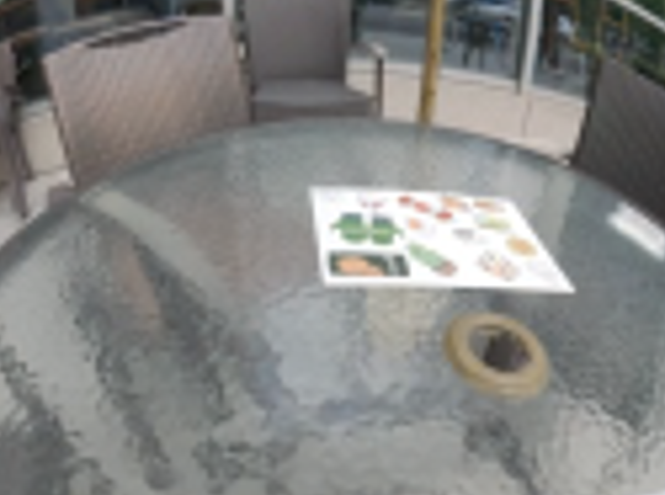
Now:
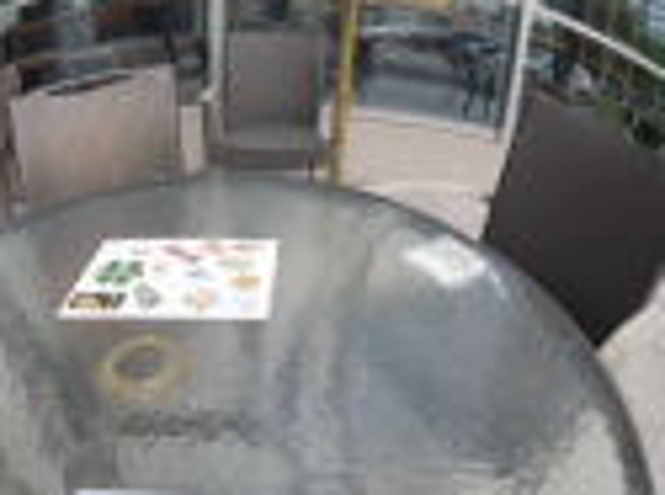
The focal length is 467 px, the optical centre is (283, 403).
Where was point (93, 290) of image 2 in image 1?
[349, 251]
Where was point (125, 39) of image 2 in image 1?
[125, 5]
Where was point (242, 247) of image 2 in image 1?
[481, 205]
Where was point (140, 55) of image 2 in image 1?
[144, 20]
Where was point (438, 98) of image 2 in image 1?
[454, 50]
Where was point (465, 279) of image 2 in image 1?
[662, 250]
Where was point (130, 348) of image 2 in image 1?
[466, 328]
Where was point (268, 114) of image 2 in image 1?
[293, 70]
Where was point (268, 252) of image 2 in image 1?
[511, 213]
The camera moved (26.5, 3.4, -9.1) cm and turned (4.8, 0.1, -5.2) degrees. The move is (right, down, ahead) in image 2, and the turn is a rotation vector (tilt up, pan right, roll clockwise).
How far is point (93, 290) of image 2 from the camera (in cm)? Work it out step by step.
Same point in image 1: (349, 251)
Lens distortion: too large to triangulate
Depth ≈ 45.7 cm
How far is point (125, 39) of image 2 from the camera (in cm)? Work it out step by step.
Same point in image 1: (125, 5)
Lens distortion: too large to triangulate
Depth ≈ 202.6 cm
